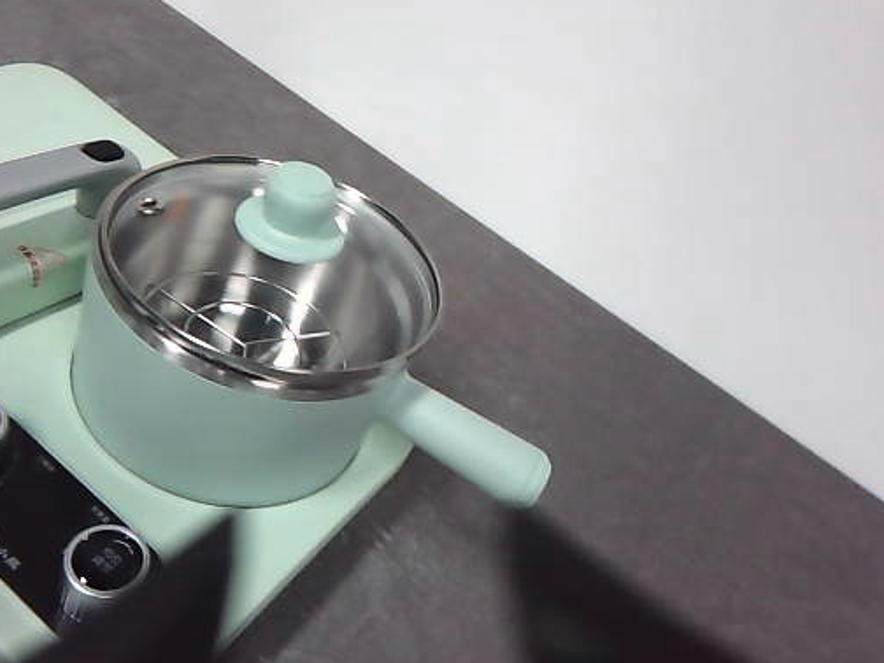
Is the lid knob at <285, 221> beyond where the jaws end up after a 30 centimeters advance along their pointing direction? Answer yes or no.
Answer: no
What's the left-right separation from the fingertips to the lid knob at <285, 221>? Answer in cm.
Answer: left 3.8 centimeters
